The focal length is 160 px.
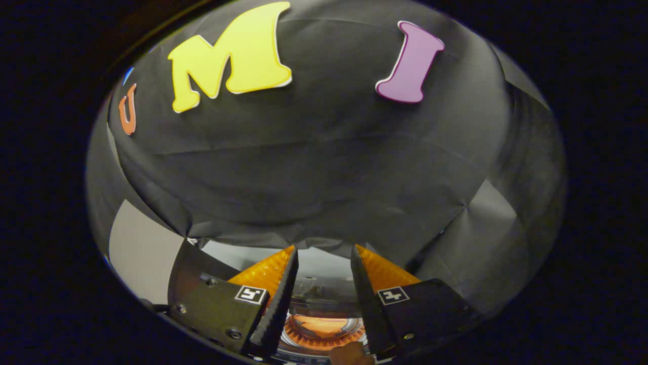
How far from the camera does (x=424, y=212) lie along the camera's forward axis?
527 mm

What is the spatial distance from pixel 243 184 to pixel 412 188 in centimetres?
60.4

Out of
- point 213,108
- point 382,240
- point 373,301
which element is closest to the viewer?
point 373,301

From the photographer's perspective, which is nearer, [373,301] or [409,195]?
[373,301]

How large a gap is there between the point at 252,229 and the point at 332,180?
792mm

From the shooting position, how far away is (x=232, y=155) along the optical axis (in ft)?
1.395

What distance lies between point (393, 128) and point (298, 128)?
244mm

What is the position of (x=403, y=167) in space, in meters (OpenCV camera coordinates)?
(0.233, -0.060, 0.468)

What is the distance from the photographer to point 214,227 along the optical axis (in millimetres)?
955

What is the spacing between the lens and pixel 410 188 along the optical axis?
20.09 inches

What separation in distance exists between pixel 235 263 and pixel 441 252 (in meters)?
1.307

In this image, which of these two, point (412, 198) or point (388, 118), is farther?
point (412, 198)

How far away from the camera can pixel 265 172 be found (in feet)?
1.640

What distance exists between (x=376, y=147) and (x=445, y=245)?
509 millimetres

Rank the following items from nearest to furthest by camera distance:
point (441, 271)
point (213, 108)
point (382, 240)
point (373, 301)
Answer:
point (373, 301)
point (213, 108)
point (441, 271)
point (382, 240)

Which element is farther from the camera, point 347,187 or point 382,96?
point 347,187

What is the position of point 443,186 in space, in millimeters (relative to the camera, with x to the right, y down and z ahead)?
(367, 7, 429)

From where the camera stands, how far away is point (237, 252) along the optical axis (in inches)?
40.44

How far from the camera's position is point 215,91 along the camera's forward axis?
240 mm

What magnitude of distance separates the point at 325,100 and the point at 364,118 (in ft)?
0.360

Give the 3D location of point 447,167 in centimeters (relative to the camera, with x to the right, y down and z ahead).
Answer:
(35.5, -6.0, 38.8)

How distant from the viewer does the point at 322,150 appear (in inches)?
17.44

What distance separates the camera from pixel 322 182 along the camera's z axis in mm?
557
